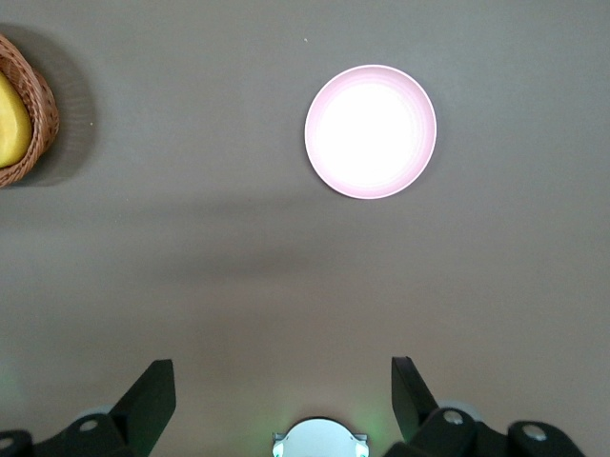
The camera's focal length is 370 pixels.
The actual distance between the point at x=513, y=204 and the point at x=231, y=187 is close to 45.9 cm.
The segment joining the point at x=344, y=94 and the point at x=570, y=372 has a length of 62.5 cm.
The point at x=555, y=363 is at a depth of 64.9 cm.
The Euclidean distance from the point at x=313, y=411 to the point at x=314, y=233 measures 35.5 cm.
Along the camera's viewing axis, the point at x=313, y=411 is 70.9 cm out.
